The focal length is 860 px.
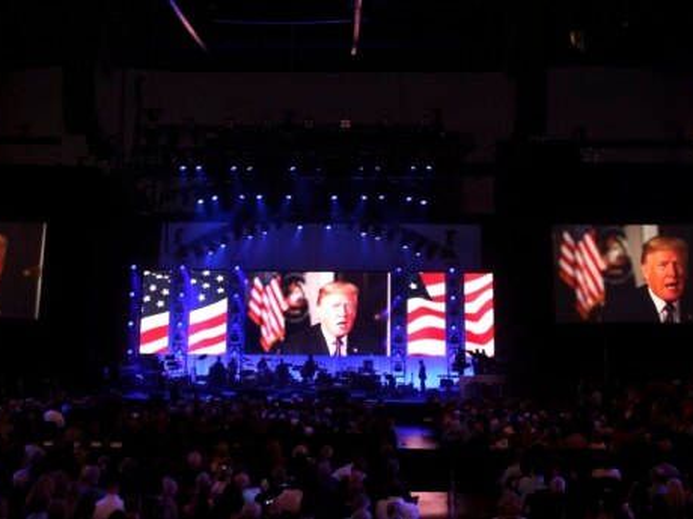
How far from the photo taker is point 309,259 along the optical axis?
22.0 metres

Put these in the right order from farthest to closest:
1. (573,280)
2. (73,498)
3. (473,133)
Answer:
(473,133)
(573,280)
(73,498)

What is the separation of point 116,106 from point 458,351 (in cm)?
1068

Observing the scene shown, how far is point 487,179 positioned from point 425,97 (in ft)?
9.11

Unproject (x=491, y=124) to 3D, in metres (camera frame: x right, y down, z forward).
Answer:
(3.74, -3.49, 22.33)

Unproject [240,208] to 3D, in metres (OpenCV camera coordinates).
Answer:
(-2.62, -1.26, 21.23)

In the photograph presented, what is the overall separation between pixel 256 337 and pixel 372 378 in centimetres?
317

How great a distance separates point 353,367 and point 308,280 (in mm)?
2400

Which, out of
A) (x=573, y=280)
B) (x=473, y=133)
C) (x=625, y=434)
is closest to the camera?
(x=625, y=434)

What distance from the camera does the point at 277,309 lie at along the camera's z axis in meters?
21.0

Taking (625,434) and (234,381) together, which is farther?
(234,381)

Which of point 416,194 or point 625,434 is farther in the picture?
point 416,194

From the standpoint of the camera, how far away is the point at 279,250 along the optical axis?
21.9 meters

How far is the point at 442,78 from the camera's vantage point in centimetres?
2266

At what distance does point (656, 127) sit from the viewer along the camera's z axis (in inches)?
855

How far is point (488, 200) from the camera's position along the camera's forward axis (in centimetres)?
2180

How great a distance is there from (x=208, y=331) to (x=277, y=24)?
743 cm

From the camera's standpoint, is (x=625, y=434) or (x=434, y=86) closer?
(x=625, y=434)

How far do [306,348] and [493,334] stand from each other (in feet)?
14.7

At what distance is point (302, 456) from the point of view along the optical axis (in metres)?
9.27

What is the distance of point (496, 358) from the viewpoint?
20.3 metres

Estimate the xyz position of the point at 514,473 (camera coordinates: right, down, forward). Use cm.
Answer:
(188, 239, 970)

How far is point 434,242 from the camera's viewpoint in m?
21.3
